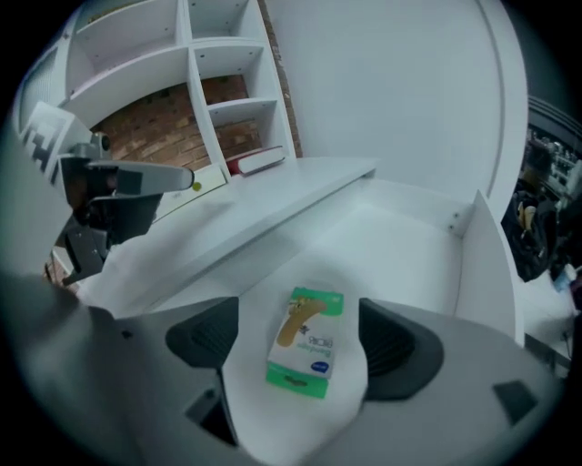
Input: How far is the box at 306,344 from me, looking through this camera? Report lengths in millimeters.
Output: 123 mm
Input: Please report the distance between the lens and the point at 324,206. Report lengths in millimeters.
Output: 272 mm
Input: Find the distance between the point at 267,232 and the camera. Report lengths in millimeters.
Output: 209 mm
